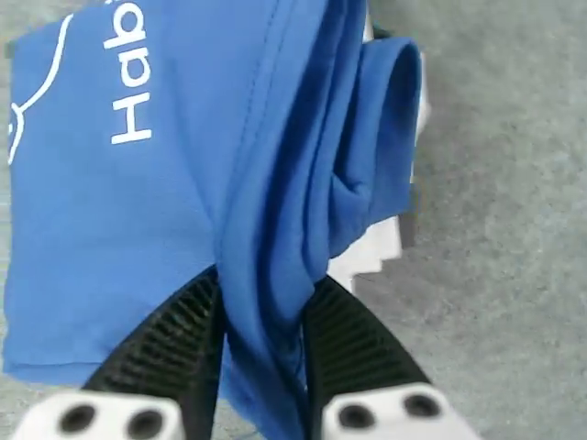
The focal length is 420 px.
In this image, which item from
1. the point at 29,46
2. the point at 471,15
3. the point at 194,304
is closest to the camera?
the point at 194,304

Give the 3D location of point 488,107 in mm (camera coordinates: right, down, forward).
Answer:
(109, -59, 229)

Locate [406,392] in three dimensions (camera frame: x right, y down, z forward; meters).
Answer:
(0.022, 0.034, 0.079)

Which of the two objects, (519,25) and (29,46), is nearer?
(29,46)

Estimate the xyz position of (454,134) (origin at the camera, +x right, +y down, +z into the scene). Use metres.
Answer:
(0.091, -0.045, 0.231)

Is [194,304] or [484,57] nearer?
[194,304]

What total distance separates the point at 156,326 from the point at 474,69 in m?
0.21

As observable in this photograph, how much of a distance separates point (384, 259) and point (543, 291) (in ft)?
0.33

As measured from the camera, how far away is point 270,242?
0.11 meters

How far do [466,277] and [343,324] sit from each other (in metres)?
0.17

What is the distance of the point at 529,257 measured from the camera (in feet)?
0.82

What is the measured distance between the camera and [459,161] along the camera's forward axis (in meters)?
0.23

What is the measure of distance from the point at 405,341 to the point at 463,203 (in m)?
0.09

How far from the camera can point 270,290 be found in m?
0.12

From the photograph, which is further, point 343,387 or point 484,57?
point 484,57

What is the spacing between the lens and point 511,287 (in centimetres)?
25.3

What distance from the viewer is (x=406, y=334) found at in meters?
0.25

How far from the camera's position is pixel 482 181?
0.779 ft

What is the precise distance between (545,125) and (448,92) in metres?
0.06

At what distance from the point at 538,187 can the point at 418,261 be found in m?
0.08

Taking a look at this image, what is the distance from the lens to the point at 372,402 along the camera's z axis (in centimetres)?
7.7

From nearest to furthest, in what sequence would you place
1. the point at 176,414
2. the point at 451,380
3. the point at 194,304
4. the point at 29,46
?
the point at 176,414 → the point at 194,304 → the point at 29,46 → the point at 451,380

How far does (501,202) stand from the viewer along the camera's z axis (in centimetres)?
24.1
